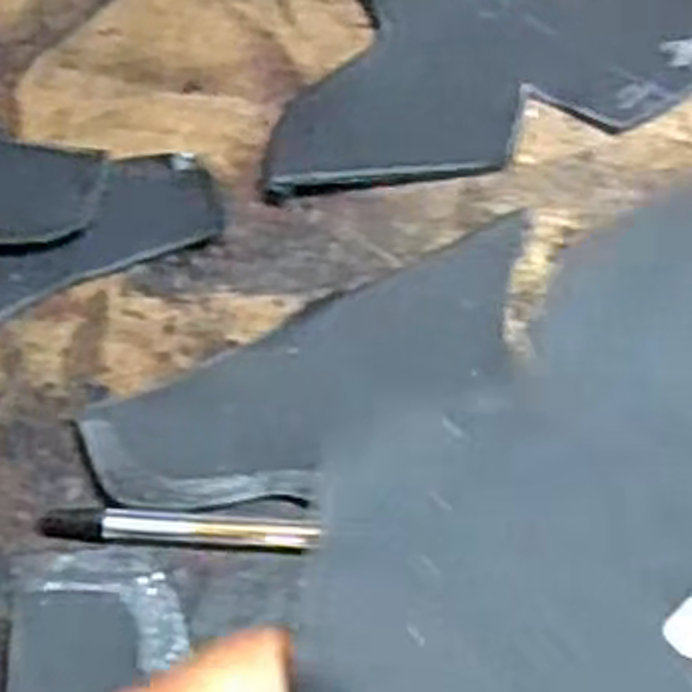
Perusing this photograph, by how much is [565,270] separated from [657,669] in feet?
0.251

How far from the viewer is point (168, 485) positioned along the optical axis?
36.4cm

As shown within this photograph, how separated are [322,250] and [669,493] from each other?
0.589 feet

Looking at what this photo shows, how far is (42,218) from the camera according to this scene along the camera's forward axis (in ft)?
1.347

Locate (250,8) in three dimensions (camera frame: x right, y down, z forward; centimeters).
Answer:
(-3.4, -11.8, 47.0)

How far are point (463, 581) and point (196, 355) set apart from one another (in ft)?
0.524

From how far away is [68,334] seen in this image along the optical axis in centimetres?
39.5

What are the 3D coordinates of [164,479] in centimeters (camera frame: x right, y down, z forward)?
(-4.9, 3.6, 36.4)

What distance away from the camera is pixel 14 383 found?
385mm

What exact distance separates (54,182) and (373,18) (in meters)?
0.127

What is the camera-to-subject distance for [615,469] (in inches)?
10.22

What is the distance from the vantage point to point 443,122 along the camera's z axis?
44.0 centimetres

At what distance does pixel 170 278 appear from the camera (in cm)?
40.7

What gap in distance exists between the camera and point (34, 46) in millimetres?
457

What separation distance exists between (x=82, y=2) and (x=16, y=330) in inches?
5.43

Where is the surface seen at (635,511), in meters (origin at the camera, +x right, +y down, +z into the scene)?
(0.054, 0.031, 0.258)

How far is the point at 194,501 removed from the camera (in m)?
0.361

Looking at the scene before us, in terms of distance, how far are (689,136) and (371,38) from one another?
110mm
